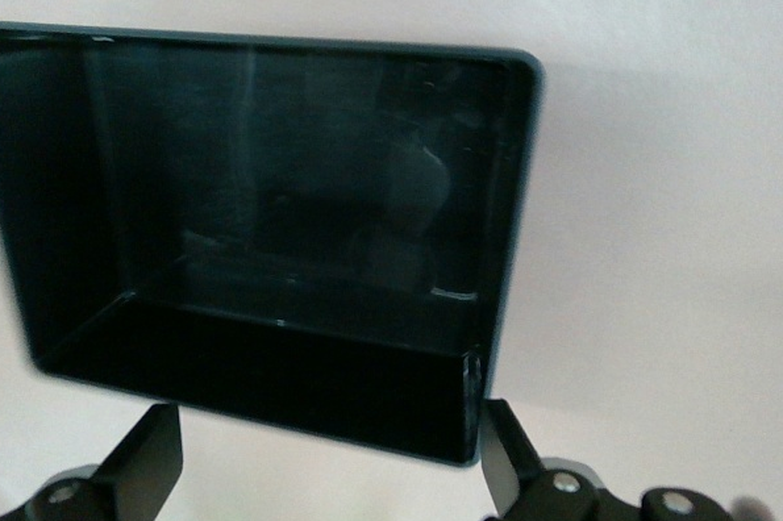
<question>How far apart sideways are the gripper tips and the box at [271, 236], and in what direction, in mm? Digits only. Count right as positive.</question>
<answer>-60</answer>
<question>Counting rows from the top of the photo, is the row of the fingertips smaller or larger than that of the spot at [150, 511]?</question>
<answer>smaller</answer>
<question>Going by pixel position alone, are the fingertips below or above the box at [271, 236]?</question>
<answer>below</answer>
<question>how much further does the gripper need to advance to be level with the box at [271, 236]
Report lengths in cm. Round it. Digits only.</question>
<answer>24</answer>
